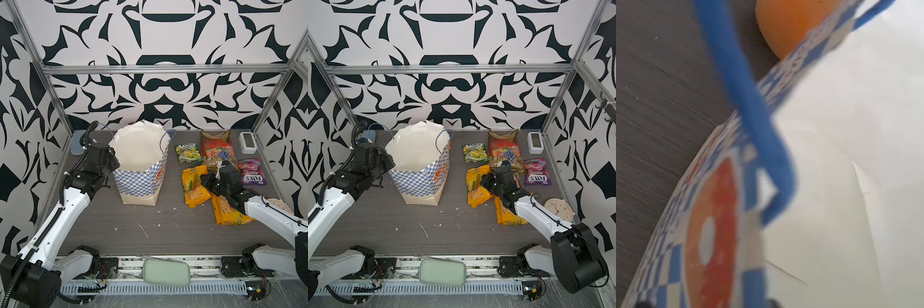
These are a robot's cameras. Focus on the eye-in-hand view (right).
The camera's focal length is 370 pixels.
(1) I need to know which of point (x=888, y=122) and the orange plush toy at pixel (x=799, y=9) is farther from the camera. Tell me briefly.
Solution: Looks like the orange plush toy at pixel (x=799, y=9).
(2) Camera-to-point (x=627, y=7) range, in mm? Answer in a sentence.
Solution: The depth is 370 millimeters.
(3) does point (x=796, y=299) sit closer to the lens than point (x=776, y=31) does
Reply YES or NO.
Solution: YES
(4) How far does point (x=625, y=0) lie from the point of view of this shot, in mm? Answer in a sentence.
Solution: It's about 371 millimeters away.
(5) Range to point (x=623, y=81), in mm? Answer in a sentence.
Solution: The camera is 345 millimeters from point (x=623, y=81).
